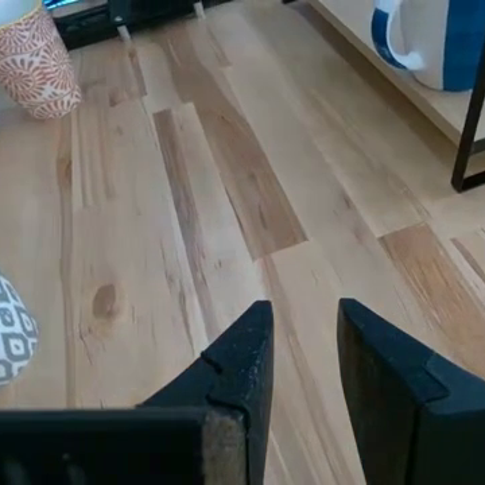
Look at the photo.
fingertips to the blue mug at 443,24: 10.3 cm to the right; 8.9 cm up; 21.4 cm forward
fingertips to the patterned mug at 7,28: 25.2 cm to the left; 10.1 cm up; 35.1 cm forward
